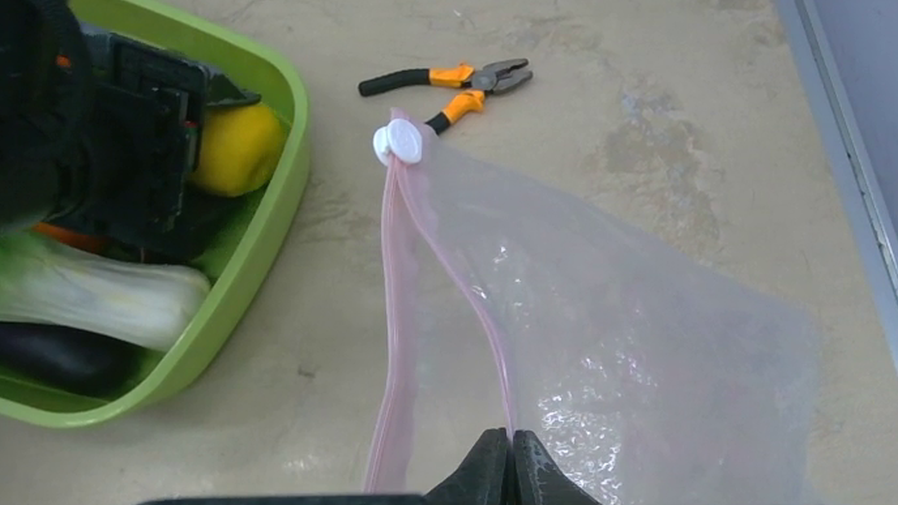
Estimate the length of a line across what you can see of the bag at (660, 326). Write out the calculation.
Physical size ≈ 32.1 cm
Edges: (387, 307), (816, 337)
Size in pixels = √((816 − 387)² + (337 − 307)²) = 430 px
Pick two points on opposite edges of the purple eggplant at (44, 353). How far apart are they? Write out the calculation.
Physical size ≈ 3.6 cm
Edges: (38, 379), (51, 325)
Size in pixels = √((51 − 38)² + (379 − 325)²) = 56 px
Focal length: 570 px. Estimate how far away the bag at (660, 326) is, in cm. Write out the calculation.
Depth = focal length × physical size / size in pixels = 570 × 32.1 / 430 = 42.6 cm
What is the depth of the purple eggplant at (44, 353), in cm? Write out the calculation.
Depth = focal length × physical size / size in pixels = 570 × 3.6 / 56 = 36.6 cm
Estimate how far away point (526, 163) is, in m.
0.46
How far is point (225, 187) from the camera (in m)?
0.37
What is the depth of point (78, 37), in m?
0.22
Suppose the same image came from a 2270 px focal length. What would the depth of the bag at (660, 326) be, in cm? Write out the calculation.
Depth = focal length × physical size / size in pixels = 2270 × 32.1 / 430 = 169.5 cm
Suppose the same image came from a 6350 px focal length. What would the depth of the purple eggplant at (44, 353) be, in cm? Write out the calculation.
Depth = focal length × physical size / size in pixels = 6350 × 3.6 / 56 = 408.2 cm
